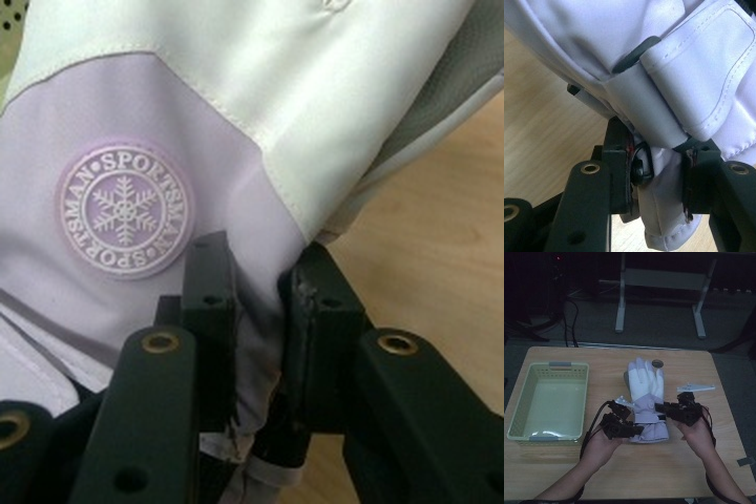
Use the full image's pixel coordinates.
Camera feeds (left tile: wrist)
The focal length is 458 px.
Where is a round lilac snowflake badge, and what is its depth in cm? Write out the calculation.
Location: (122, 211)
Edge pixels: (125, 145), (125, 278)
Size in the image = 278 − 145 = 133 px
Physical size ≈ 2.9 cm
Distance from the camera = focal length × physical size ÷ size in the image = 458 × 2.9 ÷ 133 = 10.0 cm
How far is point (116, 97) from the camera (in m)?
0.09
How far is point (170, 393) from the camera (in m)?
0.06
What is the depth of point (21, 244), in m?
0.10
